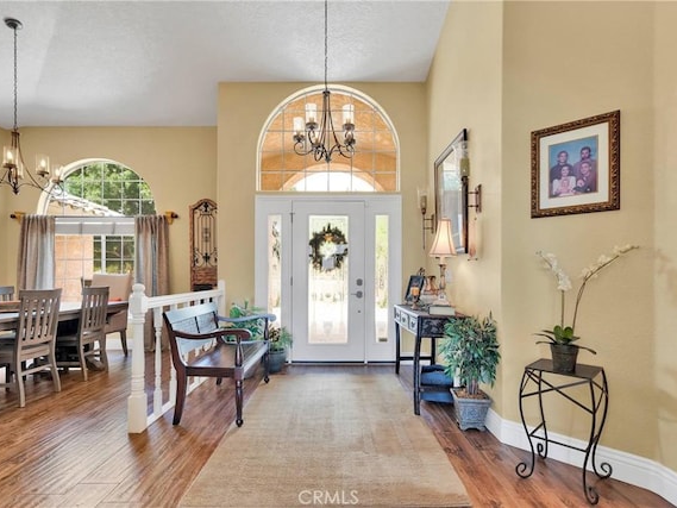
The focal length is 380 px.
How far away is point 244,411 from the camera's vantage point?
3.22 m

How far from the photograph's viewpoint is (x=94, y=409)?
3286 millimetres

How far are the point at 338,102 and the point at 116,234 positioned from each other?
3988 millimetres

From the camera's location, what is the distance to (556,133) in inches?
102

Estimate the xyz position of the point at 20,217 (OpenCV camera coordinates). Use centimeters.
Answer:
(-495, -57, 577)

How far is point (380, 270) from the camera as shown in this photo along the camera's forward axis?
16.1 feet

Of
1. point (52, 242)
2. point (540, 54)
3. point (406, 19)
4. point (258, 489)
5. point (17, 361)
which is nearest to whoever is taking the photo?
point (258, 489)

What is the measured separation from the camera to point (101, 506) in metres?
1.94

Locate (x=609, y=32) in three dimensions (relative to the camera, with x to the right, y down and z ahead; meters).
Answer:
(1.68, -1.37, 2.43)

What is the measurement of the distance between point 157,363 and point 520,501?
266 centimetres

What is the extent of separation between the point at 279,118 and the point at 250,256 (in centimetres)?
186

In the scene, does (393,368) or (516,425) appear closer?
(516,425)

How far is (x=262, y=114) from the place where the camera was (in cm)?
491

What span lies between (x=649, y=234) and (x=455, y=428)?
185 centimetres

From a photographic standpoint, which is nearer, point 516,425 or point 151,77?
point 516,425

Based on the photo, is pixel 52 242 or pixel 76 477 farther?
pixel 52 242

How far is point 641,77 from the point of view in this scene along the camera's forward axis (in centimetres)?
233

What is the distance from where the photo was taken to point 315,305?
16.0ft

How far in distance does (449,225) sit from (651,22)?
5.97 ft

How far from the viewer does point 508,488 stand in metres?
2.18

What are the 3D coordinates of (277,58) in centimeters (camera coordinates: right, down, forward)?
(-72, -229, 447)

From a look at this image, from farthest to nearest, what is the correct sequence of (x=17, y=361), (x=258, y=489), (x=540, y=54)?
(x=17, y=361), (x=540, y=54), (x=258, y=489)

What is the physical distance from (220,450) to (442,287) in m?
2.38
